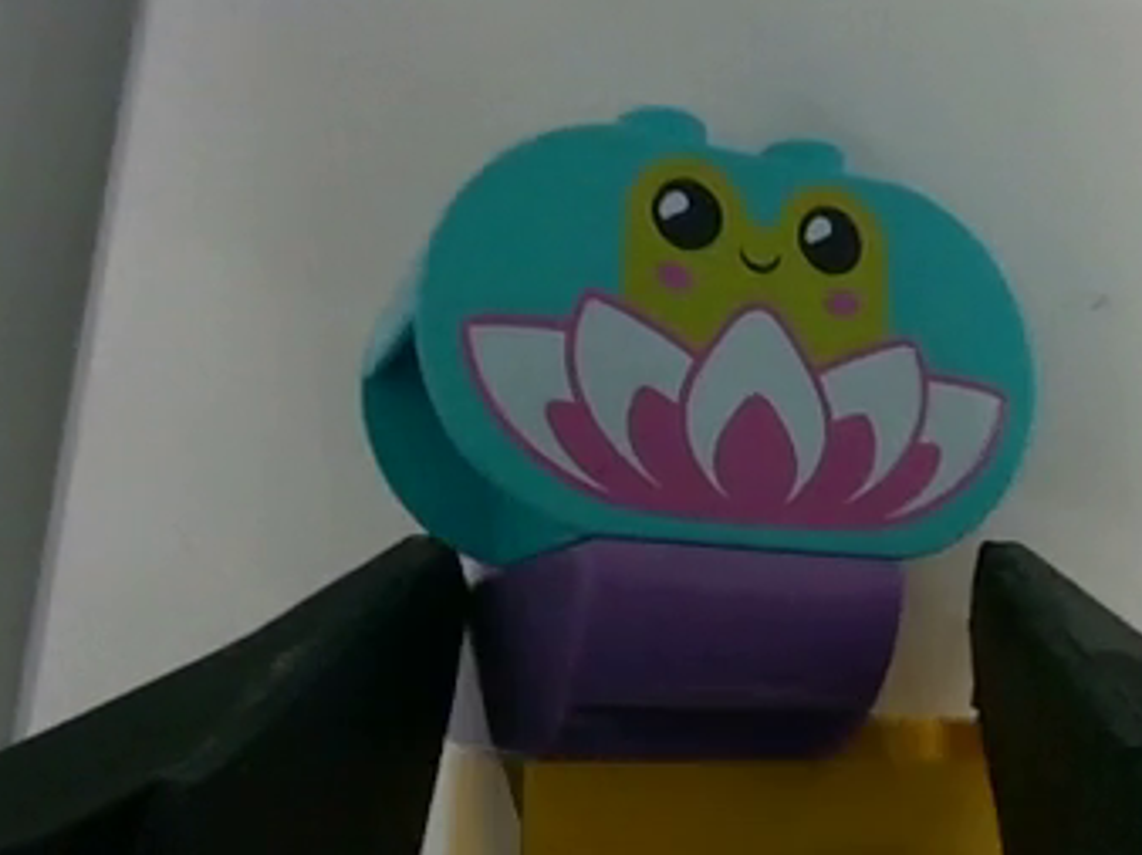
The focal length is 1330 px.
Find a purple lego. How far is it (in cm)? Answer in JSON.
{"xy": [613, 647], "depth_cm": 11.5}
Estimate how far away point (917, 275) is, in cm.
13.1
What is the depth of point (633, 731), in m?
0.121
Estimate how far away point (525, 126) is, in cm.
17.2
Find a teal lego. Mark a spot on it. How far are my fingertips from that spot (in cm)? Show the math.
Where the fingertips would meet: pixel (710, 565), depth ~ 14.9 cm
Teal lego: pixel (667, 336), depth ~ 11.8 cm
Ahead = object depth - fingertip depth = 11.8 - 14.9 = -3.1 cm
Right of the fingertips ~ -0.3 cm
Down from the fingertips ~ -2.4 cm
Total distance = sqrt(ahead**2 + right**2 + down**2) = sqrt((-3.1)**2 + (-0.3)**2 + (-2.4)**2) = 3.9 cm
